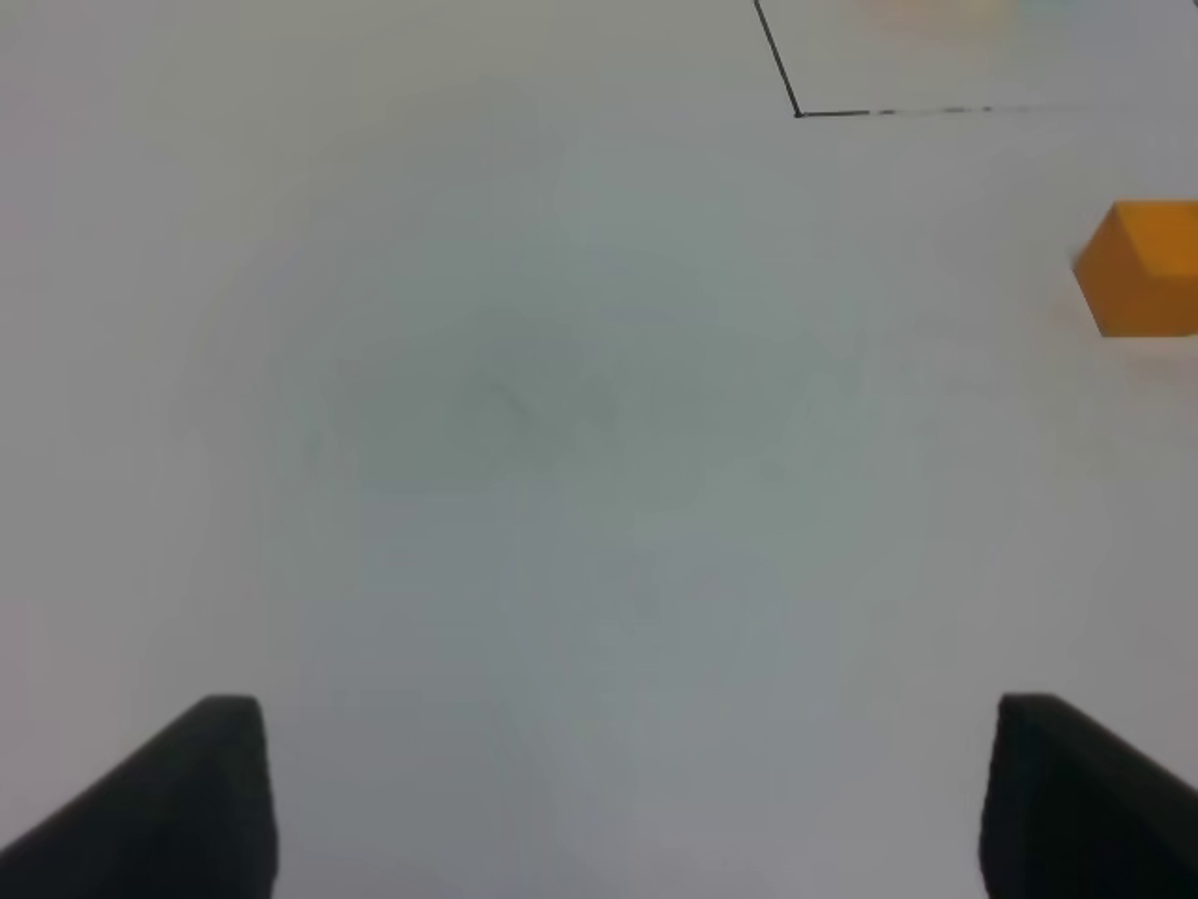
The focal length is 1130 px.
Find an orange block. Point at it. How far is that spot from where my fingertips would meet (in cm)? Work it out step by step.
Where the fingertips would meet: at (640, 733), depth ~ 12.4 cm
Orange block: at (1140, 268), depth ~ 43.4 cm
Forward = object depth - fingertip depth = 43.4 - 12.4 = 31.0 cm
Right of the fingertips ~ 19.8 cm
Down from the fingertips ~ -10.1 cm
Distance = sqrt(forward**2 + right**2 + down**2) = sqrt(31.0**2 + 19.8**2 + (-10.1)**2) = 38.1 cm
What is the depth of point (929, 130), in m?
0.51
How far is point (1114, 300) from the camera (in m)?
0.45
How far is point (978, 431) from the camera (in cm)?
41.3
